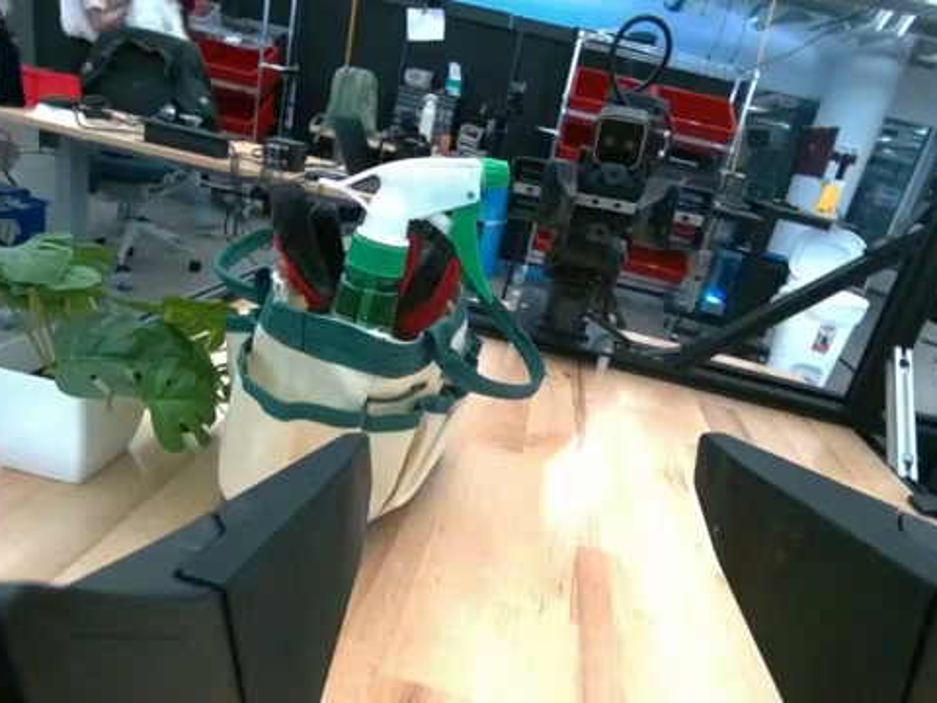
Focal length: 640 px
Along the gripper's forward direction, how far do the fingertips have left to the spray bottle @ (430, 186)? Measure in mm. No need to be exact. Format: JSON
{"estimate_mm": 230}
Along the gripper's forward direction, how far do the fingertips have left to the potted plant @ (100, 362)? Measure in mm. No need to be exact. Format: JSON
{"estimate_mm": 195}
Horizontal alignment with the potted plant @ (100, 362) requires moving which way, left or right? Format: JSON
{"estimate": "left"}
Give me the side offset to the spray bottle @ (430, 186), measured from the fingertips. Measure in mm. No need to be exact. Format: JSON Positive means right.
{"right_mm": -37}
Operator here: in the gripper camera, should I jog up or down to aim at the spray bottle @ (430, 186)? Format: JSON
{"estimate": "up"}
